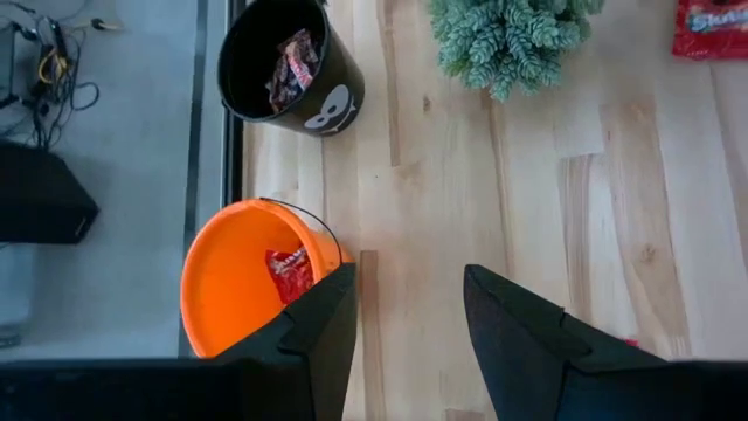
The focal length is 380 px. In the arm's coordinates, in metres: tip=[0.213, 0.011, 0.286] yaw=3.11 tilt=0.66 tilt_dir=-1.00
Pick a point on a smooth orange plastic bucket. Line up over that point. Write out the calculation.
Smooth orange plastic bucket: at (231, 303)
Going straight down, the gripper lands at: (508, 281)
Offset right in the picture ≈ -0.276 m
Offset up in the picture ≈ -0.023 m
Picture right, in the arm's axes = (cos(yaw), sin(yaw)) = (cos(3.11), sin(3.11)) = (-1.000, 0.032)
Picture up, in the arm's axes = (-sin(yaw), cos(yaw)) = (-0.032, -1.000)
Move = offset right * picture right + offset up * picture up = -0.276 * (-1.000, 0.032) + (-0.023) * (-0.032, -1.000) = (0.277, 0.014) m
Goal = tip + move = (0.213, 0.011) + (0.277, 0.014) = (0.490, 0.025) m
Length of the move = sqrt(0.277^2 + 0.014^2) = 0.277 m
Lined up before moving (within 0.02 m)? 0.277 >= 0.02, so no
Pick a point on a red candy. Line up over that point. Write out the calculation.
Red candy: at (710, 19)
Going straight down, the gripper lands at: (508, 281)
Offset right in the picture ≈ 0.181 m
Offset up in the picture ≈ 0.221 m
Picture right, in the arm's axes = (cos(yaw), sin(yaw)) = (cos(3.11), sin(3.11)) = (-1.000, 0.032)
Picture up, in the arm's axes = (-sin(yaw), cos(yaw)) = (-0.032, -1.000)
Move = offset right * picture right + offset up * picture up = 0.181 * (-1.000, 0.032) + 0.221 * (-0.032, -1.000) = (-0.188, -0.215) m
Goal = tip + move = (0.213, 0.011) + (-0.188, -0.215) = (0.025, -0.204) m
Length of the move = sqrt((-0.188)^2 + (-0.215)^2) = 0.286 m
Lined up before moving (within 0.02 m)? 0.286 >= 0.02, so no
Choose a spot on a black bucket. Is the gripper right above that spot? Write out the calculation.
Black bucket: at (320, 112)
Going straight down, the gripper lands at: (508, 281)
Offset right in the picture ≈ -0.178 m
Offset up in the picture ≈ 0.181 m
Picture right, in the arm's axes = (cos(yaw), sin(yaw)) = (cos(3.11), sin(3.11)) = (-1.000, 0.032)
Picture up, in the arm's axes = (-sin(yaw), cos(yaw)) = (-0.032, -1.000)
Move = offset right * picture right + offset up * picture up = -0.178 * (-1.000, 0.032) + 0.181 * (-0.032, -1.000) = (0.172, -0.187) m
Goal = tip + move = (0.213, 0.011) + (0.172, -0.187) = (0.385, -0.176) m
Length of the move = sqrt(0.172^2 + (-0.187)^2) = 0.254 m
Lined up (within 0.02 m)? 0.254 >= 0.02, so no
